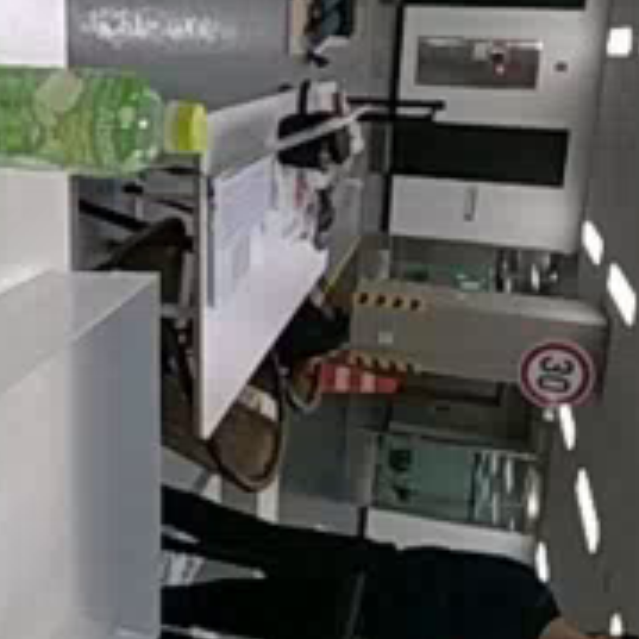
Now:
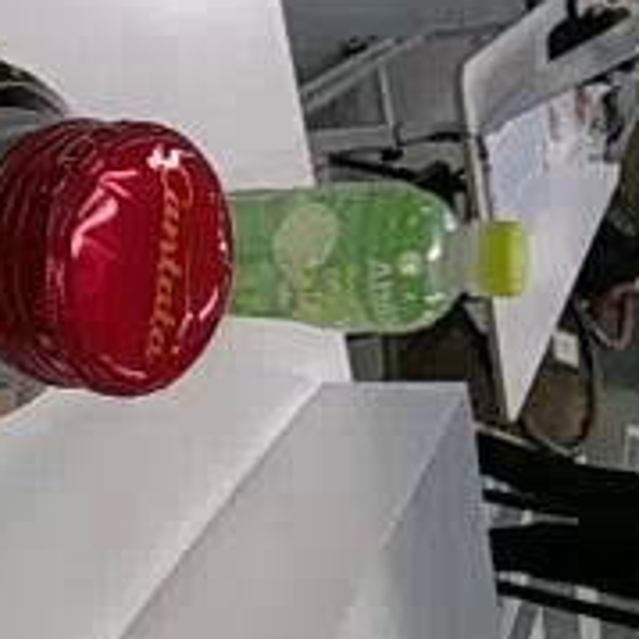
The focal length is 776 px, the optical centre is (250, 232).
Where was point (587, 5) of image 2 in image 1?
[315, 109]
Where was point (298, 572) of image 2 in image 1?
[9, 343]
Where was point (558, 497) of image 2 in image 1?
[244, 546]
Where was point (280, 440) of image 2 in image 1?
[6, 292]
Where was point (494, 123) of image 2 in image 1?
[223, 173]
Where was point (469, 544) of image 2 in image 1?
[143, 405]
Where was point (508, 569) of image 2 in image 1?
[188, 625]
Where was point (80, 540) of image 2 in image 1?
out of view
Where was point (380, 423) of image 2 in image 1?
[83, 293]
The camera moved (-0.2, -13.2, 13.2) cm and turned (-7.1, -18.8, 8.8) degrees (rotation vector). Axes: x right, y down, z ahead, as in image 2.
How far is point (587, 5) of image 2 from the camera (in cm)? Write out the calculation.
In image 1: (315, 109)
Lens distortion: small
Corrected for the turn = (315, 109) rotated by (7.1, 18.8, -8.8) degrees = (564, -38)
Parallax in y = -38 - 5 = -43 px
Pixels from centre = -38 - 232 = -270 px
Depth = (focal length · move down - pixels from centre · move ahead) / parallax = (776 · (-13.2) - (-270) · 13.2) / (-43) = (-10243.2 - (-3564)) / (-43) = -6679.2 / (-43) = 155.3 cm
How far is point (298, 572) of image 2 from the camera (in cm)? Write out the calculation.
In image 1: (9, 343)
Lens distortion: small
Corrected for the turn = (9, 343) rotated by (7.1, 18.8, -8.8) degrees = (283, 258)
Parallax in y = 258 - 572 = -314 px
Pixels from centre = 258 - 232 = 26 px
Depth = (focal length · move down - pixels from centre · move ahead) / parallax = (776 · (-13.2) - 26 · 13.2) / (-314) = (-10243.2 - 343.2) / (-314) = -10586.4 / (-314) = 33.7 cm
